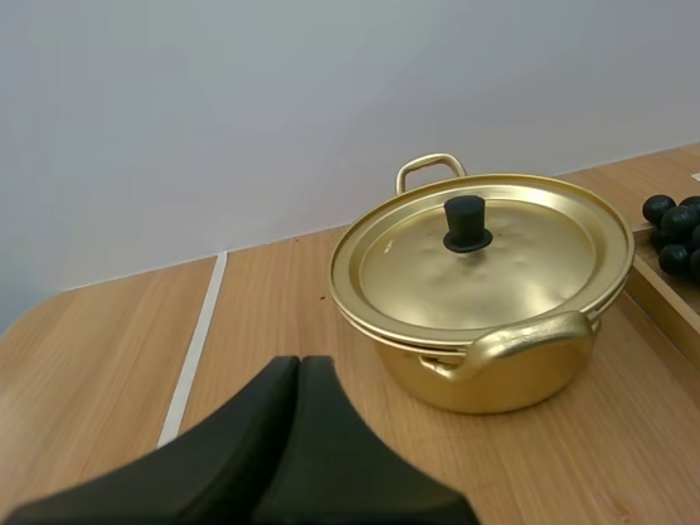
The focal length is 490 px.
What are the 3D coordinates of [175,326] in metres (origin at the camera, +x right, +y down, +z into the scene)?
(-0.149, 0.055, 0.420)

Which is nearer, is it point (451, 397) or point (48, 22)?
point (451, 397)

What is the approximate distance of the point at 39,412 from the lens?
36.6cm

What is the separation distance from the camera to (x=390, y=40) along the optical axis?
0.41 m

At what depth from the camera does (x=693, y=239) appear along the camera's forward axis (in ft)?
0.95

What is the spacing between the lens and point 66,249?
50.3 centimetres

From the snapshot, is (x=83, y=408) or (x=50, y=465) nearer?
(x=50, y=465)

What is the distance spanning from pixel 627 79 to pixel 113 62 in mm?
452

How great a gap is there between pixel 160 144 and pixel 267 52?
0.13m

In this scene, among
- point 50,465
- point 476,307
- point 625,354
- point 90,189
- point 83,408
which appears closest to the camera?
point 476,307

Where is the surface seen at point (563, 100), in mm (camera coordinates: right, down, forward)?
(197, -150, 447)

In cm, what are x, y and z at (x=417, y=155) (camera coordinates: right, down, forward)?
(6.5, -10.3, 46.9)

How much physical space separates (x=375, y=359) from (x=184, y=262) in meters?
0.28

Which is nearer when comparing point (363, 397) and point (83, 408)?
point (363, 397)

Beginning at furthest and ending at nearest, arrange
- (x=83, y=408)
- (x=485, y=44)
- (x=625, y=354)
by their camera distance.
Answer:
(x=485, y=44) → (x=83, y=408) → (x=625, y=354)

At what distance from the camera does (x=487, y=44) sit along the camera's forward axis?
1.372ft

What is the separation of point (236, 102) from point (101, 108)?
0.12m

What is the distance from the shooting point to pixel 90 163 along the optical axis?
1.492 ft

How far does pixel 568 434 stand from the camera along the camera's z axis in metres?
0.25

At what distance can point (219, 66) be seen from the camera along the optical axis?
1.365 ft

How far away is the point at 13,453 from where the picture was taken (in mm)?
334

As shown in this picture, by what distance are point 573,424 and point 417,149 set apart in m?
0.29

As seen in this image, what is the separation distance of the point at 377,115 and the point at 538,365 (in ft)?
0.94
